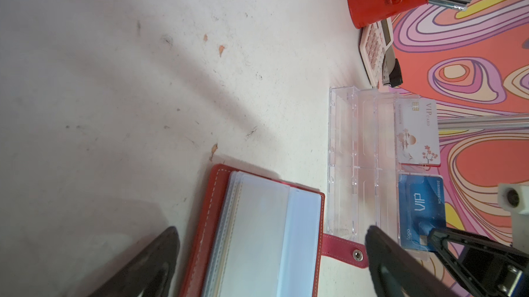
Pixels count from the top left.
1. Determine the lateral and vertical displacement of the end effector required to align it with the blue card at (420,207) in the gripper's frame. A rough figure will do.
8in right / 5in down.
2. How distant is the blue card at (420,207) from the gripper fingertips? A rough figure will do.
Around 10in.
